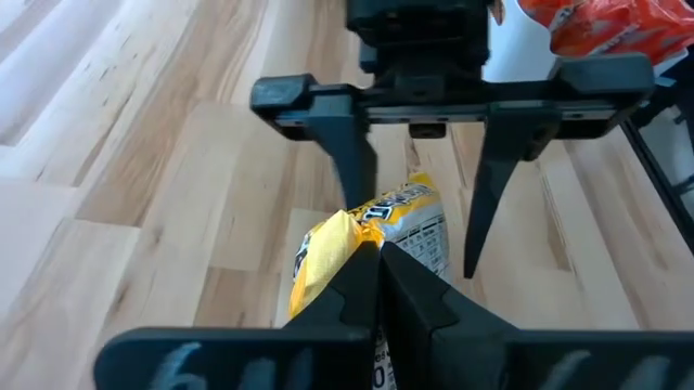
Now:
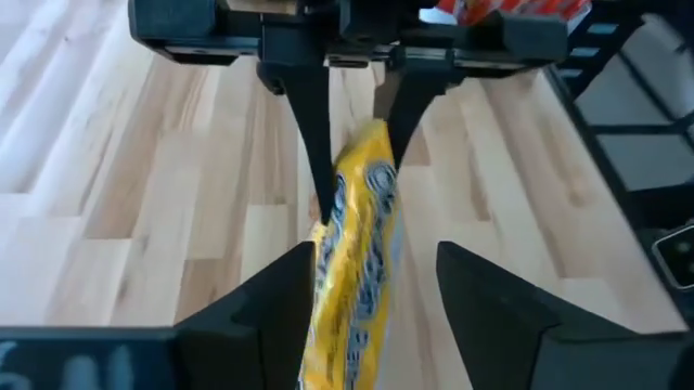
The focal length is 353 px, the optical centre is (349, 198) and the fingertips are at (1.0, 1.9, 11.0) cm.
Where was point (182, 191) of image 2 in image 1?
[212, 177]
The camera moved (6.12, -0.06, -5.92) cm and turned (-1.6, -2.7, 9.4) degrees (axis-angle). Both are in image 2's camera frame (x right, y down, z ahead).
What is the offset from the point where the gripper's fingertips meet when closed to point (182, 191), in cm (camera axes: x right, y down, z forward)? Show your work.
Match in image 1: (212, 177)
Lens distortion: small
With the camera's turn undone = (212, 177) rotated by (1.6, 2.7, -9.4) degrees = (228, 189)
Parallax in x = 228 - 182 = 46 px
Pixels from centre = 228 - 349 = -121 px
Depth = (focal length * move right - pixels from centre * move ahead) / parallax = (353 * 6.12 - (-121) * (-5.92)) / 46 = (2160.36 - 716.32) / 46 = 1444.04 / 46 = 31.4 cm
Right of the camera = (x - centre x) * depth / focal length = (182 - 349) * 31.4 / 353 = -14.9 cm
Down from the camera = (y - centre y) * depth / focal length = (191 - 198) * 31.4 / 353 = -0.6 cm
Offset = (right, down, depth) - fingertips = (-14.9, -0.6, 31.4) - (1.0, 1.9, 11.0) = (-15.9, -2.5, 20.4) cm
Is that point where the fingertips would close? no
